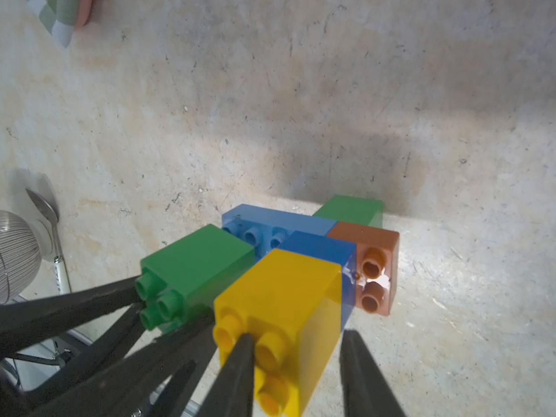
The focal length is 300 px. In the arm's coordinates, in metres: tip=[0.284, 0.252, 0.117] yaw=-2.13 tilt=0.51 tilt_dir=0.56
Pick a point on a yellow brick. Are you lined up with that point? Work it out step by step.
Yellow brick: pixel (282, 301)
Going straight down, the gripper lands at: (304, 337)
Offset right in the picture ≈ -0.007 m
Offset up in the picture ≈ 0.012 m
Picture right, in the arm's axes = (cos(yaw), sin(yaw)) = (cos(-2.13), sin(-2.13)) = (-0.531, -0.848)
Picture up, in the arm's axes = (-sin(yaw), cos(yaw)) = (0.848, -0.531)
Move = offset right × picture right + offset up × picture up = -0.007 × (-0.531, -0.848) + 0.012 × (0.848, -0.531) = (0.014, 0.000) m
Goal = tip + move = (0.284, 0.252) + (0.014, 0.000) = (0.298, 0.252) m
Distance to move = √(0.014² + 0.000²) = 0.014 m
Lined up (within 0.02 m)? 0.014 < 0.02, so yes
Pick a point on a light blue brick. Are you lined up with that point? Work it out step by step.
Light blue brick: pixel (259, 225)
Going straight down, the gripper lands at: (304, 337)
Offset right in the picture ≈ -0.043 m
Offset up in the picture ≈ 0.012 m
Picture right, in the arm's axes = (cos(yaw), sin(yaw)) = (cos(-2.13), sin(-2.13)) = (-0.531, -0.848)
Picture up, in the arm's axes = (-sin(yaw), cos(yaw)) = (0.848, -0.531)
Move = offset right × picture right + offset up × picture up = -0.043 × (-0.531, -0.848) + 0.012 × (0.848, -0.531) = (0.033, 0.030) m
Goal = tip + move = (0.284, 0.252) + (0.033, 0.030) = (0.317, 0.282) m
Distance to move = √(0.033² + 0.030²) = 0.045 m
Lined up (within 0.02 m)? 0.045 ≥ 0.02, so no
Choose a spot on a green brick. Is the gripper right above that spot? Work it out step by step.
Green brick: pixel (193, 268)
Going straight down, the gripper lands at: (304, 337)
Offset right in the picture ≈ -0.050 m
Offset up in the picture ≈ 0.008 m
Picture right, in the arm's axes = (cos(yaw), sin(yaw)) = (cos(-2.13), sin(-2.13)) = (-0.531, -0.848)
Picture up, in the arm's axes = (-sin(yaw), cos(yaw)) = (0.848, -0.531)
Move = offset right × picture right + offset up × picture up = -0.050 × (-0.531, -0.848) + 0.008 × (0.848, -0.531) = (0.033, 0.038) m
Goal = tip + move = (0.284, 0.252) + (0.033, 0.038) = (0.317, 0.290) m
Distance to move = √(0.033² + 0.038²) = 0.050 m
Lined up (within 0.02 m)? 0.050 ≥ 0.02, so no
